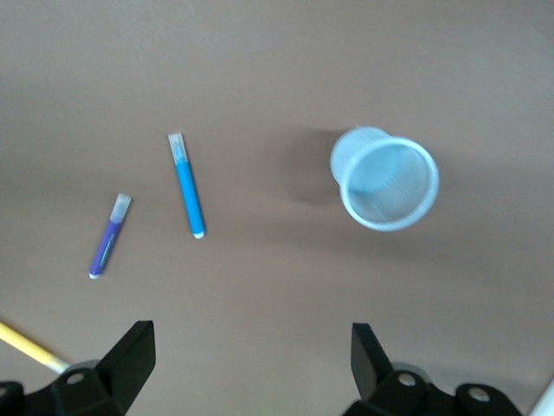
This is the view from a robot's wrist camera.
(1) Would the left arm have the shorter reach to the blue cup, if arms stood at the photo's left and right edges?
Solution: No.
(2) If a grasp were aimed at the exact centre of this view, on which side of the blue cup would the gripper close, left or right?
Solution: Left.
